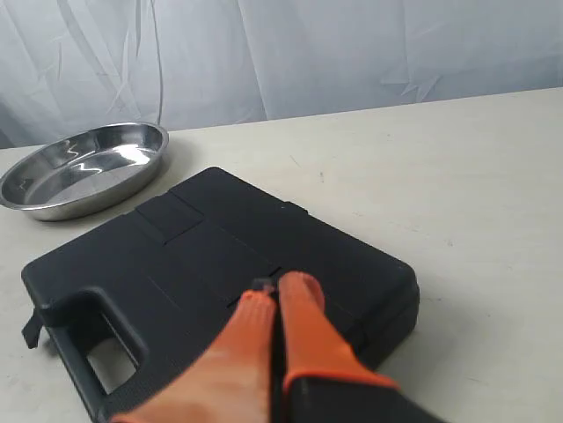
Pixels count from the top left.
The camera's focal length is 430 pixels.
measured fingertip distance to the shut case @ [220, 238]: 22.8 centimetres
